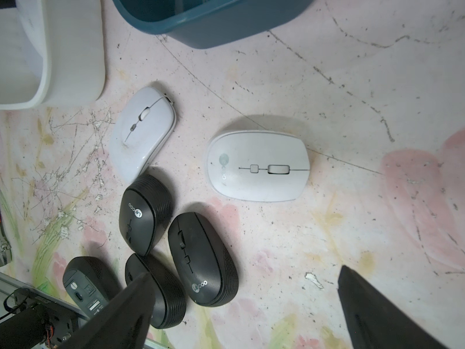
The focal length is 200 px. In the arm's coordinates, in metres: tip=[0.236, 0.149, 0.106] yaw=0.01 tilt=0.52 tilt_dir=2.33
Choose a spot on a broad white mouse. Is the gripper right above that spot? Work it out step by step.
Broad white mouse: at (258, 166)
Spot straight below the gripper: (282, 219)
Error right in the picture ≈ -0.016 m
Error up in the picture ≈ 0.048 m
Picture right, in the arm's axes = (cos(yaw), sin(yaw)) = (cos(0.01), sin(0.01)) = (1.000, 0.010)
Picture up, in the arm's axes = (-sin(yaw), cos(yaw)) = (-0.010, 1.000)
Move = error right · picture right + error up · picture up = -0.016 · (1.000, 0.010) + 0.048 · (-0.010, 1.000) = (-0.016, 0.048) m
Target = tip + move = (0.236, 0.149) + (-0.016, 0.048) = (0.220, 0.197) m
Distance to move = √((-0.016)² + 0.048²) = 0.051 m
Lined up (within 0.02 m)? 0.051 ≥ 0.02, so no
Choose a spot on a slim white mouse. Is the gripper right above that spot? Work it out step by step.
Slim white mouse: at (142, 134)
Spot straight below the gripper: (282, 219)
Error right in the picture ≈ -0.142 m
Error up in the picture ≈ 0.074 m
Picture right, in the arm's axes = (cos(yaw), sin(yaw)) = (cos(0.01), sin(0.01)) = (1.000, 0.010)
Picture up, in the arm's axes = (-sin(yaw), cos(yaw)) = (-0.010, 1.000)
Move = error right · picture right + error up · picture up = -0.142 · (1.000, 0.010) + 0.074 · (-0.010, 1.000) = (-0.143, 0.073) m
Target = tip + move = (0.236, 0.149) + (-0.143, 0.073) = (0.093, 0.222) m
Distance to move = √((-0.143)² + 0.073²) = 0.161 m
Lined up (within 0.02 m)? 0.161 ≥ 0.02, so no
